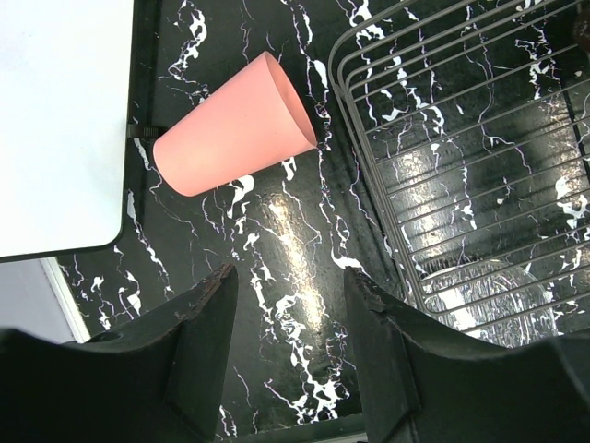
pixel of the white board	(55,120)
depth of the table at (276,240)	38 centimeters
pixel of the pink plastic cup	(235,129)
